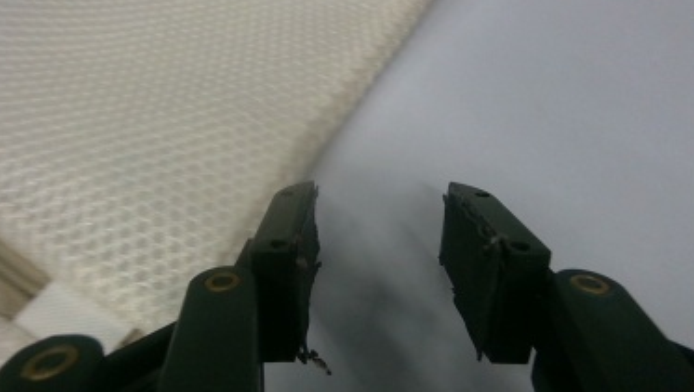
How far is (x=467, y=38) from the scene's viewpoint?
15.9cm

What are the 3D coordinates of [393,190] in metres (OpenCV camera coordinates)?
(0.015, -0.002, 0.128)

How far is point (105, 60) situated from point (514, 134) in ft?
0.497

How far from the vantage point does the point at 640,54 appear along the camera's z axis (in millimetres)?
164

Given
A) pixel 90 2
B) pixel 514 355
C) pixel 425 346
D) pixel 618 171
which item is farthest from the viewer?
pixel 90 2

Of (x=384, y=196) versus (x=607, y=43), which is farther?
(x=607, y=43)

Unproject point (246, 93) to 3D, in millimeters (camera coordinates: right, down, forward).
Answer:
(-36, -36, 144)

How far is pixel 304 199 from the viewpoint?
91 mm

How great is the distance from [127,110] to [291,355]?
109 mm

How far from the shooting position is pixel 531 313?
0.072 meters

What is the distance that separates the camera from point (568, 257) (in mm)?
123

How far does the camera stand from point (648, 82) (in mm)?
157

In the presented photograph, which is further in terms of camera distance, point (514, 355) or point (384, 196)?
point (384, 196)

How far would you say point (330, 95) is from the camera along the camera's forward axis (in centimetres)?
14.4

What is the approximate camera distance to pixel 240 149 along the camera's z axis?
132mm

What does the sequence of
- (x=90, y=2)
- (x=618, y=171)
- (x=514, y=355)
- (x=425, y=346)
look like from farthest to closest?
(x=90, y=2)
(x=618, y=171)
(x=425, y=346)
(x=514, y=355)

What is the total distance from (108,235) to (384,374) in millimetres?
88

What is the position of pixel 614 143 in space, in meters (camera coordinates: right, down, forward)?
(0.093, -0.018, 0.142)

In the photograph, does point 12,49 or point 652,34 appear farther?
point 652,34

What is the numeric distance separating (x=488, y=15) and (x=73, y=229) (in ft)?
0.552

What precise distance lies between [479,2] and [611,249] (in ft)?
0.359

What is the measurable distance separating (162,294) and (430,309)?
71 millimetres

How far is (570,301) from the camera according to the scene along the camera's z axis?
62 mm
